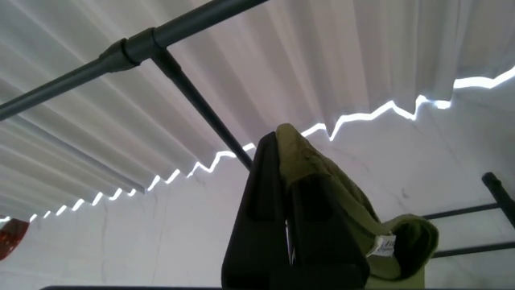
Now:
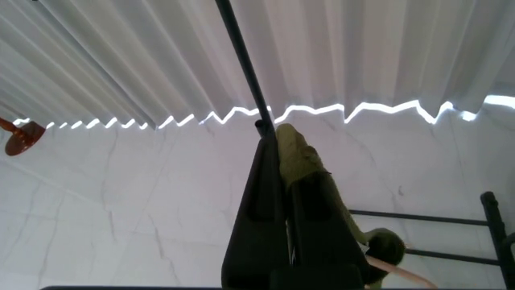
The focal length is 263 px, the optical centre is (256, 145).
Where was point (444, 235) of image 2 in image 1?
[461, 229]
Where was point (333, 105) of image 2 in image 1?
[314, 126]
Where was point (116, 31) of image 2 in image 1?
[82, 110]
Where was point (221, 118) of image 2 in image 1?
[207, 166]
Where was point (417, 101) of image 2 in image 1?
[392, 102]
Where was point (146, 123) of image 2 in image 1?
[133, 189]
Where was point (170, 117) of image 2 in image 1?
[157, 176]
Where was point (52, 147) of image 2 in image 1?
[41, 240]
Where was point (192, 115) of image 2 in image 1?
[178, 170]
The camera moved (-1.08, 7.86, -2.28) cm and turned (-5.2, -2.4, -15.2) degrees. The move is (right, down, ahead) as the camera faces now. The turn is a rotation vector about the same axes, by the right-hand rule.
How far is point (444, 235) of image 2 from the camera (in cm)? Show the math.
In image 1: (461, 229)
Lens distortion: small
With the camera's turn undone = (461, 229) rotated by (5.2, 2.4, 15.2) degrees = (445, 257)
Shift in y = 257 − 235 = 22 px
Pixels from centre = 257 − 145 = 112 px
Depth = (focal length × move down − pixels from centre × move ahead) ÷ shift = (263 × 7.86 − 112 × (-2.28)) ÷ 22 = (2067.18 − (-255.36)) ÷ 22 = 2322.54 ÷ 22 = 105.6 cm
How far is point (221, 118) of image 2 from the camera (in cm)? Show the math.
In image 1: (207, 166)
Lens distortion: small
With the camera's turn undone = (207, 166) rotated by (5.2, 2.4, 15.2) degrees = (218, 130)
Shift in y = 130 − 118 = 12 px
Pixels from centre = 130 − 145 = -15 px
Depth = (focal length × move down − pixels from centre × move ahead) ÷ shift = (263 × 7.86 − (-15) × (-2.28)) ÷ 12 = (2067.18 − 34.2) ÷ 12 = 2032.98 ÷ 12 = 169.4 cm
